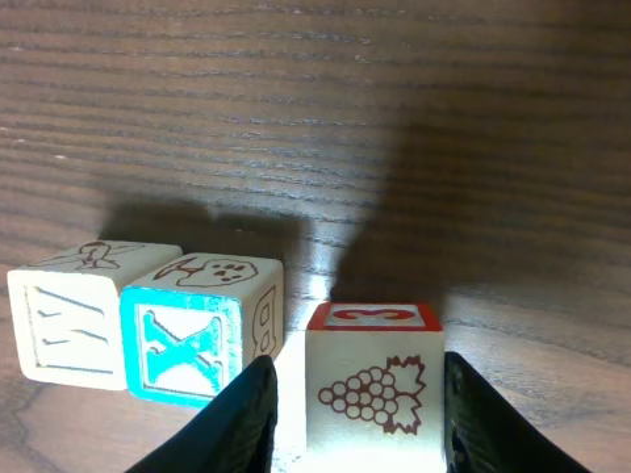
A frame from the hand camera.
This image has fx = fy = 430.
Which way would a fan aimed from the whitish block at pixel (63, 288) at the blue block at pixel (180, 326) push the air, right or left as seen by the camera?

right

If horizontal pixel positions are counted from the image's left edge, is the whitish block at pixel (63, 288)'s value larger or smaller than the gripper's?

smaller

